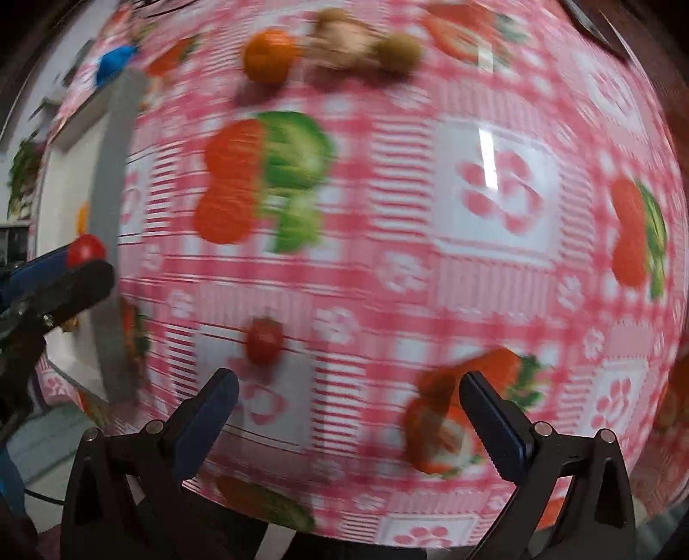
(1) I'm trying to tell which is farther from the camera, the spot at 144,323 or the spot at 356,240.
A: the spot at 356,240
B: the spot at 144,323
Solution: B
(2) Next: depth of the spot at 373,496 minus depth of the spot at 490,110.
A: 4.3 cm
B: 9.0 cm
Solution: A
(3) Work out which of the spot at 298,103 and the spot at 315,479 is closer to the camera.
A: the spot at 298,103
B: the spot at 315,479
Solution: A
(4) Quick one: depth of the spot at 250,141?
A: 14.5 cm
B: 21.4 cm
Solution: A
